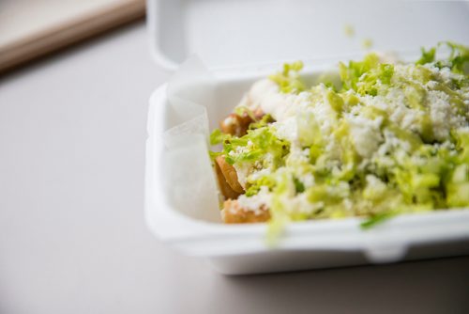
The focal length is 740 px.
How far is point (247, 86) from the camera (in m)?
0.51
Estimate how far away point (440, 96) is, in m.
0.41
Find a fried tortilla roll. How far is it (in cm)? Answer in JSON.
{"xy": [243, 213], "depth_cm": 39.8}
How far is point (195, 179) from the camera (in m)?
0.41
